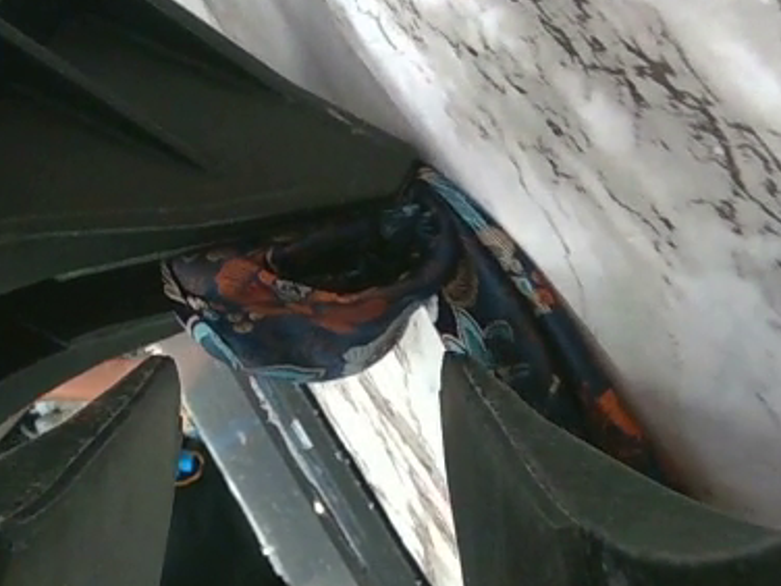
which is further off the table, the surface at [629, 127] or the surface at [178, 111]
The surface at [178, 111]
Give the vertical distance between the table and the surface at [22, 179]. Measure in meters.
0.068 metres
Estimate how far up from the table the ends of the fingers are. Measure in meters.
0.040 metres
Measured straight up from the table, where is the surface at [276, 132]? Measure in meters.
0.023 metres
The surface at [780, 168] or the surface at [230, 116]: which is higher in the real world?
The surface at [230, 116]
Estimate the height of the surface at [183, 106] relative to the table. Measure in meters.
0.036 metres
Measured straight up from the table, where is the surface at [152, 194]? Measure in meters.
0.050 metres
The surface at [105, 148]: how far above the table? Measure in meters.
0.053 metres
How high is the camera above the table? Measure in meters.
0.073 metres
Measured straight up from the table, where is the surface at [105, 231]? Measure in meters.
0.061 metres
